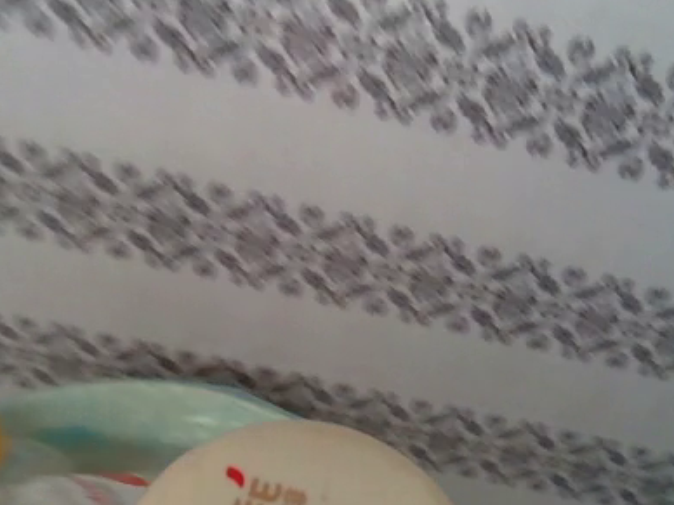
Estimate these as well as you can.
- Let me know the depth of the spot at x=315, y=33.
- 387 mm
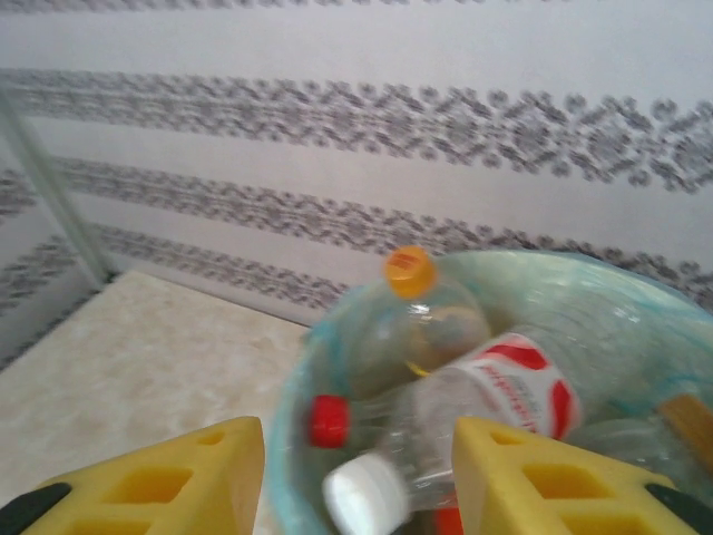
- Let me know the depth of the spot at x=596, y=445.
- 234 mm
